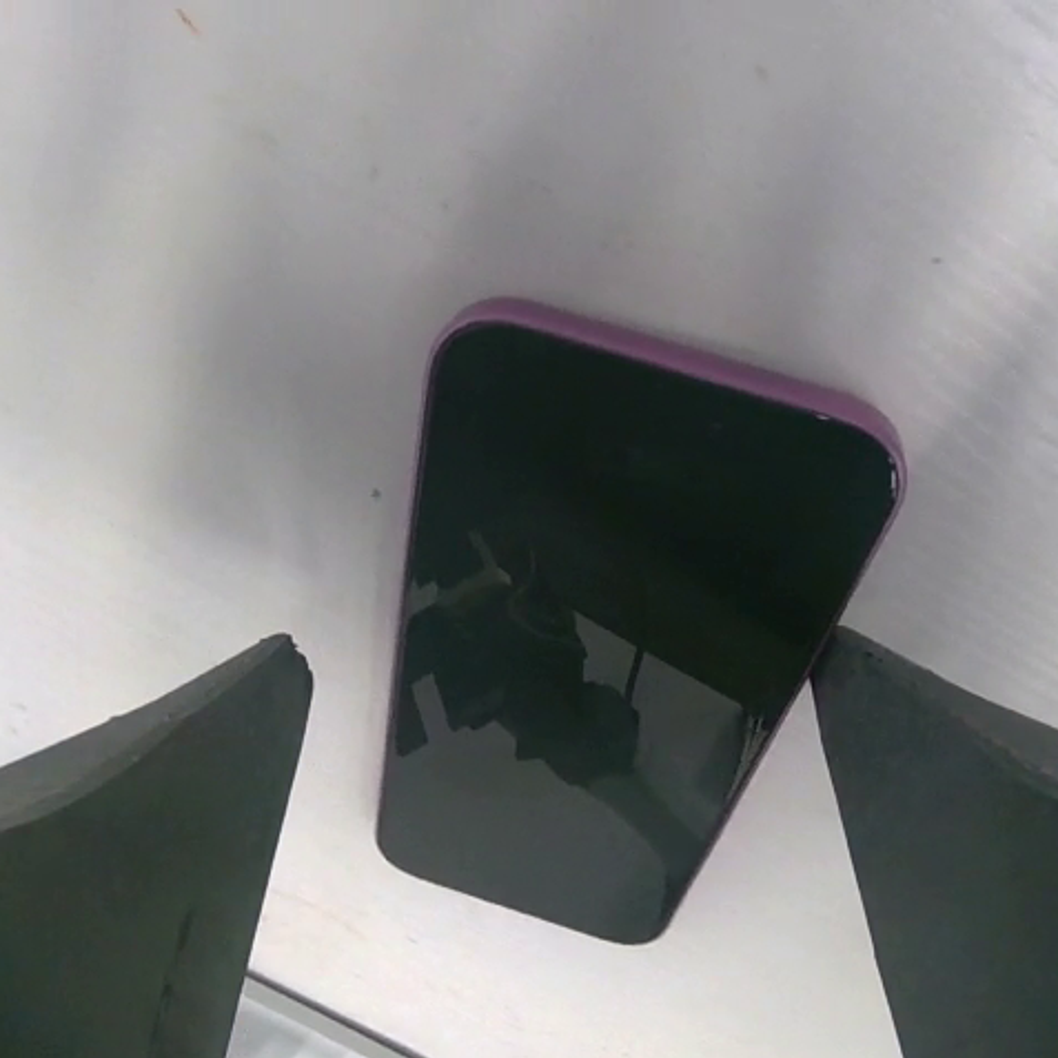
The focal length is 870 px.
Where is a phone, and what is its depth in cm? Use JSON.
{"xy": [648, 522], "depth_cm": 13.8}
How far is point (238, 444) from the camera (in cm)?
15.5
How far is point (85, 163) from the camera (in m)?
0.13
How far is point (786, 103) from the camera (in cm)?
10.6
